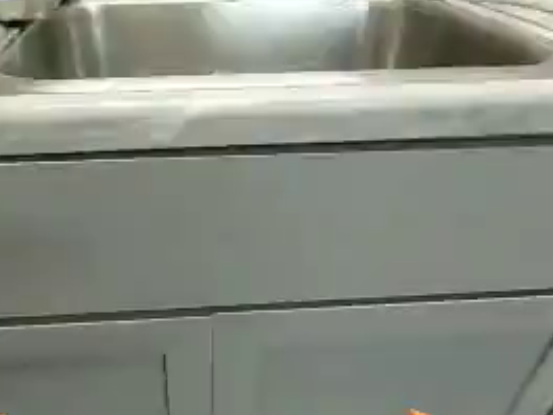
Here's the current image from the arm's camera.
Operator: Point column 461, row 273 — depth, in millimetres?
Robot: Roughly 536 millimetres.
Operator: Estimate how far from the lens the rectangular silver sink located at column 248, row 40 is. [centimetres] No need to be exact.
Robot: Roughly 84 centimetres.
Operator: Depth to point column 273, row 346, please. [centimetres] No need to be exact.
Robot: Roughly 53 centimetres.
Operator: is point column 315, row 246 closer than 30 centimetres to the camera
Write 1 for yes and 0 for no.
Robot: 0
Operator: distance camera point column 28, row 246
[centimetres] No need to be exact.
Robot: Roughly 42 centimetres.
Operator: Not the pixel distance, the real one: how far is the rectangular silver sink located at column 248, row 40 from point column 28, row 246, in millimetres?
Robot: Roughly 529 millimetres.
